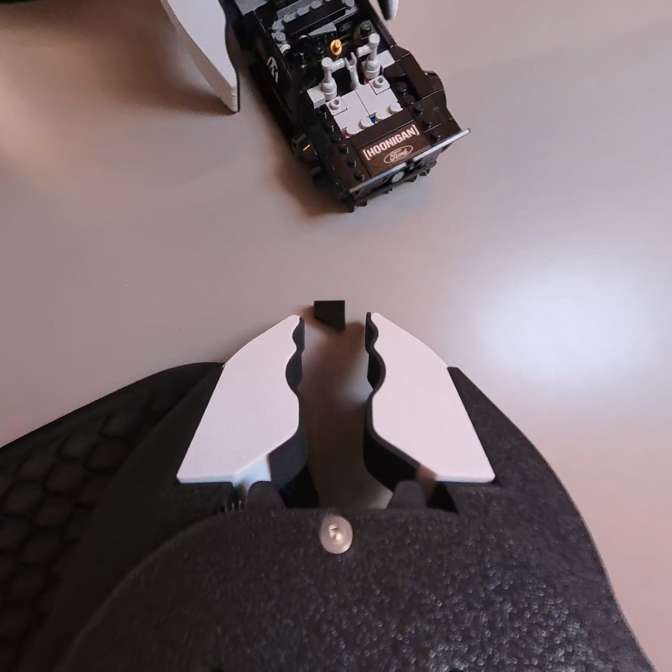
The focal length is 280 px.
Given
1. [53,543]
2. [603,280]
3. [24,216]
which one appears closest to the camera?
[53,543]

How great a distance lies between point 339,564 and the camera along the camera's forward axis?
0.046 metres

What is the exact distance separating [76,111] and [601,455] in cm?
35.7

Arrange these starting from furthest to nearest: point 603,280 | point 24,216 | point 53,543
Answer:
point 24,216, point 603,280, point 53,543

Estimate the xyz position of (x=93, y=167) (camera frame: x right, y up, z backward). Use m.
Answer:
(-0.148, 0.103, -0.172)

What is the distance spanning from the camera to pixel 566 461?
0.456ft

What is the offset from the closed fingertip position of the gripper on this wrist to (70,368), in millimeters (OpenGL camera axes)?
(-149, -26, -14)

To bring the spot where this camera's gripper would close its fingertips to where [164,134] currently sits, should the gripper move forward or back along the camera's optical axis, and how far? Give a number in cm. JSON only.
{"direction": "forward", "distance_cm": 2.8}

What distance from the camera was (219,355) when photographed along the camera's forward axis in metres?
0.155

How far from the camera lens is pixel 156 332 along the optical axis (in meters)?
0.158

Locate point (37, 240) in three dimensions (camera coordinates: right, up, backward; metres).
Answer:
(-0.178, 0.057, -0.169)

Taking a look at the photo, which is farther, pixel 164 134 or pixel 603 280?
pixel 164 134

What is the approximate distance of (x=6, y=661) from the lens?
12.2 centimetres

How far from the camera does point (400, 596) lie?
4.2 cm

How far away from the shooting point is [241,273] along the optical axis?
6.29 inches

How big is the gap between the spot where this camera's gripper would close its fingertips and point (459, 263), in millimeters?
75

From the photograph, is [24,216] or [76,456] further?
[24,216]

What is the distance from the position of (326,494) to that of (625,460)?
148mm

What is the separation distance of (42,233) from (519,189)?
0.278m

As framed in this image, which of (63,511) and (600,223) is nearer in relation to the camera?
(63,511)

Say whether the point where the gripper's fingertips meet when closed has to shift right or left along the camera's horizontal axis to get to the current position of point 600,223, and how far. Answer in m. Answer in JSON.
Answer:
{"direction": "right", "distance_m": 0.142}

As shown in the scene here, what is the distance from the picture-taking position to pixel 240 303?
158mm

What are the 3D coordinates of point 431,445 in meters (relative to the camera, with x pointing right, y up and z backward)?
(0.023, -0.027, -0.069)

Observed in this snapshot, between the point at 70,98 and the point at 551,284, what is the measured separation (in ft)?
1.017

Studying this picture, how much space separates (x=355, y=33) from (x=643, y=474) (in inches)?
10.27

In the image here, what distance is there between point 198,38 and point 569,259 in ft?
0.699

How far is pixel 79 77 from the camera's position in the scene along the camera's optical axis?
0.180 metres
